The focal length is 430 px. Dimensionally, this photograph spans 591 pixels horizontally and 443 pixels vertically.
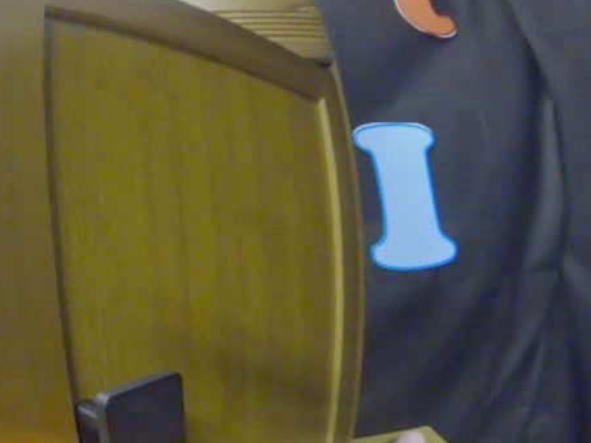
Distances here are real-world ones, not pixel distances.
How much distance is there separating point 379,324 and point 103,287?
2.160 feet

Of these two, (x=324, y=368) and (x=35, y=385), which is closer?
(x=35, y=385)

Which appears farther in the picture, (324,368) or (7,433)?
(324,368)

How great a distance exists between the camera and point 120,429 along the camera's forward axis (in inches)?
3.85

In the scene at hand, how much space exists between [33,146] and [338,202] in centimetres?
22.6

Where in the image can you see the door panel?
(187, 225)

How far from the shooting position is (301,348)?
266mm

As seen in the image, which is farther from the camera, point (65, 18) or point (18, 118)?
point (65, 18)

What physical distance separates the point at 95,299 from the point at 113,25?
14.5cm

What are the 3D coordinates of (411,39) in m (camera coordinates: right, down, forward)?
(0.286, -0.446, 0.813)

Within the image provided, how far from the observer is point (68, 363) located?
0.416ft

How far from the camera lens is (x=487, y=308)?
805 mm

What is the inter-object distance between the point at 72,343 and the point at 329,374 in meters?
0.221

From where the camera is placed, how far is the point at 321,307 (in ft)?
0.962

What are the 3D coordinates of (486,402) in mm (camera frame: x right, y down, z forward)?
(486, 426, 822)

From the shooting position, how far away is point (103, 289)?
14.8cm

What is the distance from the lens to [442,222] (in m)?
0.776

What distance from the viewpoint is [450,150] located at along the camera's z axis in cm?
79.8
